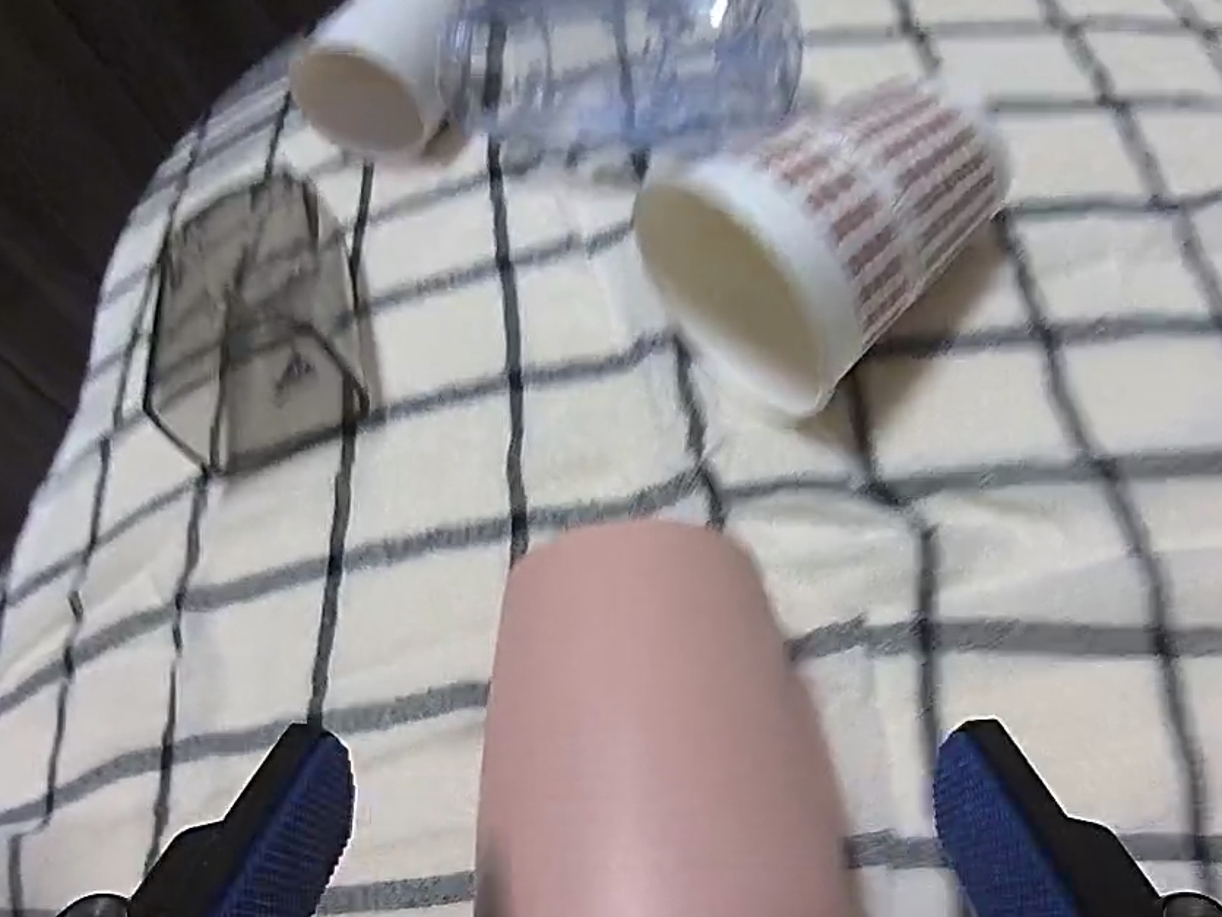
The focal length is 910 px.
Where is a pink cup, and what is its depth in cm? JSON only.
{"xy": [665, 887], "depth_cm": 13.8}
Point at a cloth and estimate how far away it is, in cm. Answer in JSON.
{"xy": [1216, 484], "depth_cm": 20.2}
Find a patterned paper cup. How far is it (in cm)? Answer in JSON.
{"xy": [787, 246], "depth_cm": 19.6}
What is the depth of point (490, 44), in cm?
31.0
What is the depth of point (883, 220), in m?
0.209
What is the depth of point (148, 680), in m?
0.266
